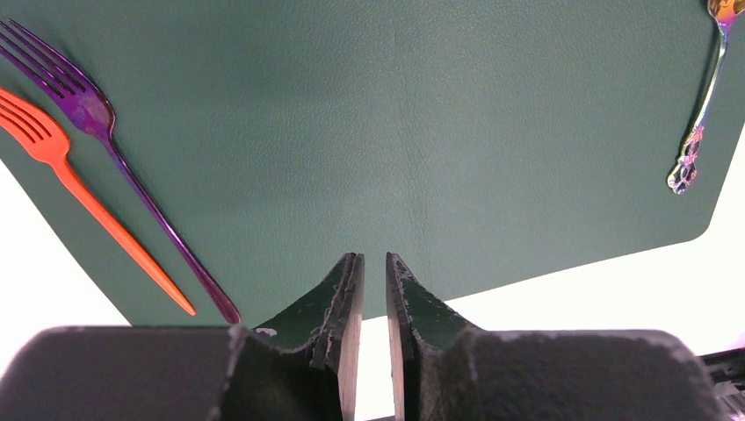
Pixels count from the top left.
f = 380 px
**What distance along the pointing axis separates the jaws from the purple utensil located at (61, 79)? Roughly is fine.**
About 6 cm.

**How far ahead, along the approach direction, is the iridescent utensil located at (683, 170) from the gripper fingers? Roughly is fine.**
About 9 cm.

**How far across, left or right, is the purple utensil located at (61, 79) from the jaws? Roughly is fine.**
13 cm to the left.

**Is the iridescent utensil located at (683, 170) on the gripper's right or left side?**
Right.

